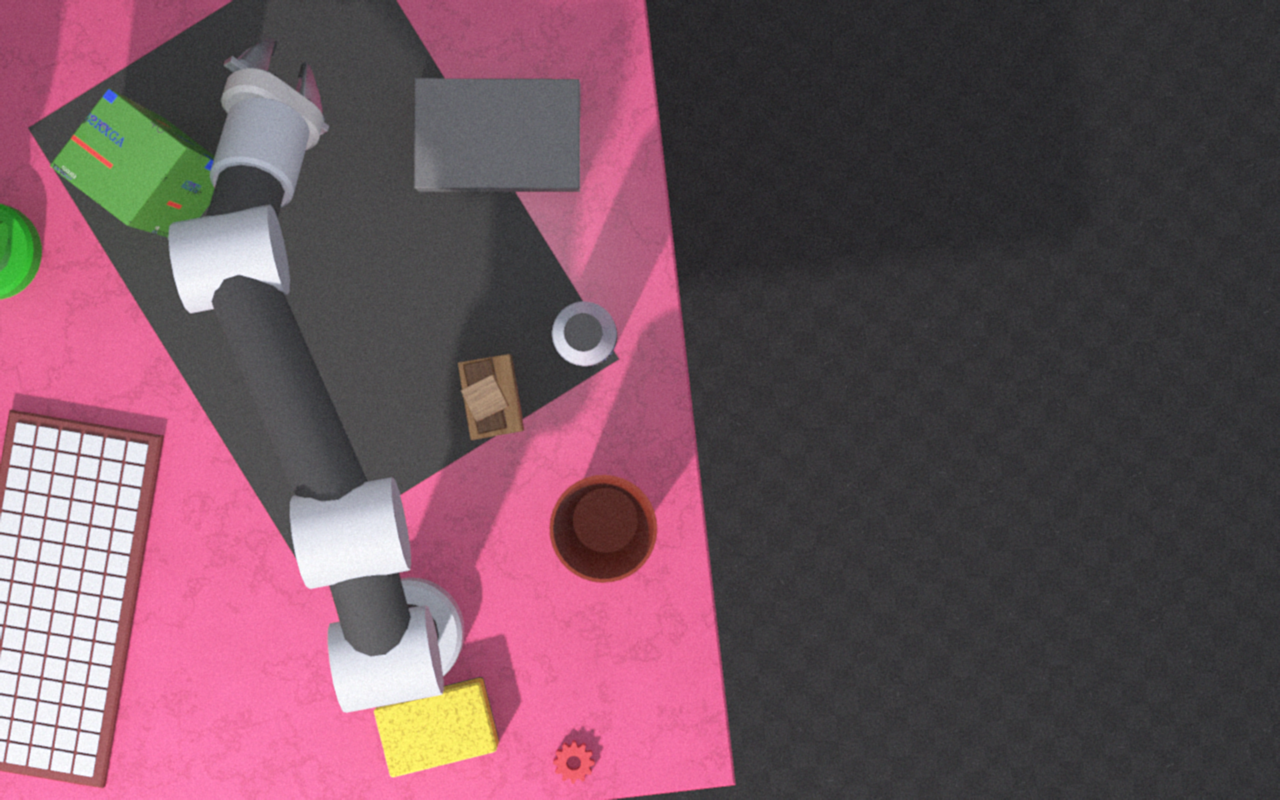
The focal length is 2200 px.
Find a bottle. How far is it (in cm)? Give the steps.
Position in the image: (585, 334)
Edge pixels: (553, 334), (617, 334)
Apparent size = 617 - 553 = 64 px
Actual size: about 5.1 cm
Distance from the camera = focal length * actual size / apparent size = 2200 * 5.1 / 64 = 175.3 cm
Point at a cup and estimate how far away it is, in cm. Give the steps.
Position in the image: (603, 528)
Edge pixels: (565, 490), (641, 566)
Apparent size = sqrt((641 - 565)^2 + (566 - 490)^2) = 107 px
Actual size: about 8.9 cm
Distance from the camera = focal length * actual size / apparent size = 2200 * 8.9 / 107 = 183.0 cm
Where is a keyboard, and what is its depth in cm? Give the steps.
Position in the image: (68, 588)
Edge pixels: (28, 775), (86, 422)
Apparent size = sqrt((86 - 28)^2 + (775 - 422)^2) = 358 px
Actual size: about 30.0 cm
Distance from the camera = focal length * actual size / apparent size = 2200 * 30.0 / 358 = 184.4 cm
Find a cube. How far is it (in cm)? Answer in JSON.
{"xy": [485, 398], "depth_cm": 177.4}
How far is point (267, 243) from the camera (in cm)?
162.8
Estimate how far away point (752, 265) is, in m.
2.48
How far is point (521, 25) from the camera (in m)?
1.86
